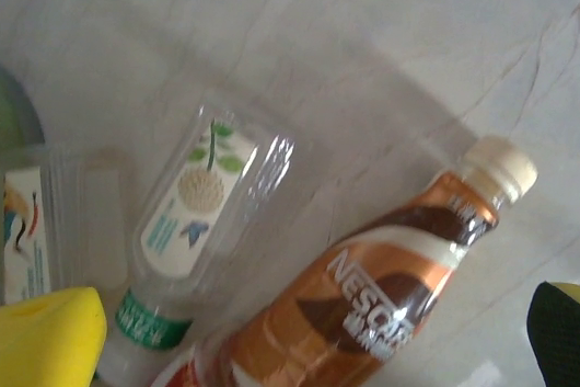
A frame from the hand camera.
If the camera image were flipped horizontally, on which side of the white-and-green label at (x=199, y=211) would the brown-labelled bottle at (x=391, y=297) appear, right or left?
left
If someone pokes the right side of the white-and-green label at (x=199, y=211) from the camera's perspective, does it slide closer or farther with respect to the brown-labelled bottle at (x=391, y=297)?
farther
